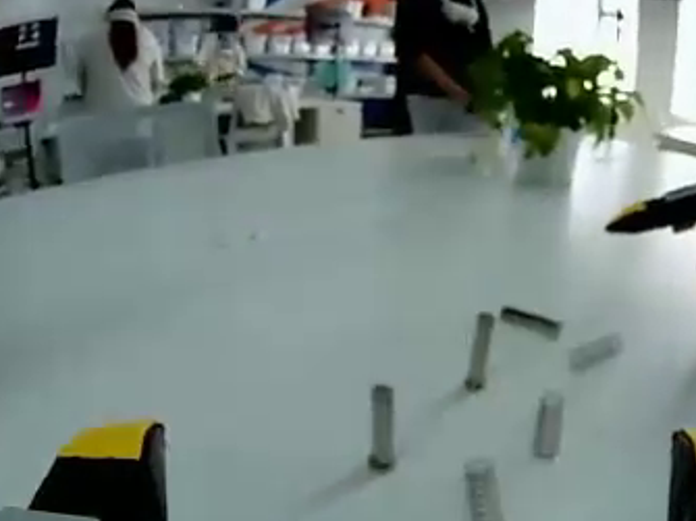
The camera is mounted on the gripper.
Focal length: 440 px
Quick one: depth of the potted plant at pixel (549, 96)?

Estimated at 0.790 m.

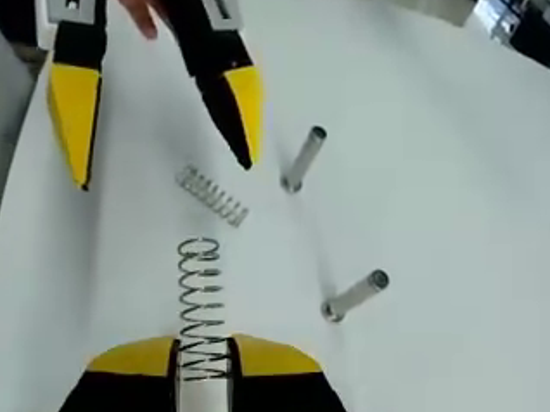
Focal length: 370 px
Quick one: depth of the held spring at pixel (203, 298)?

Estimated at 0.210 m.

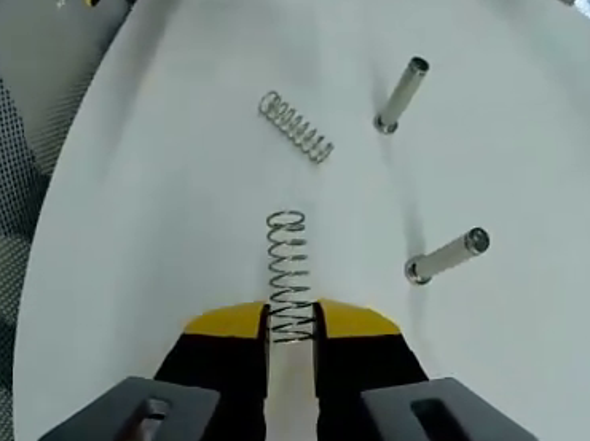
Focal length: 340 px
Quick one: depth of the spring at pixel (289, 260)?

Estimated at 0.173 m.

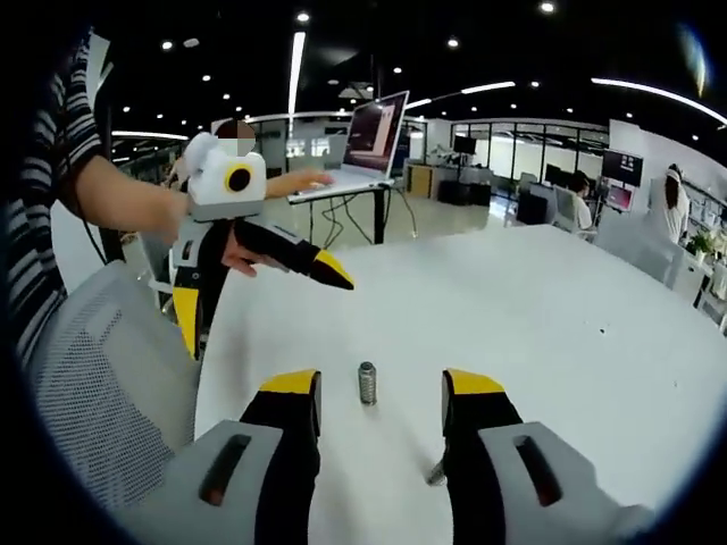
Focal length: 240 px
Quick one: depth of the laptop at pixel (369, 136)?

Estimated at 0.651 m.

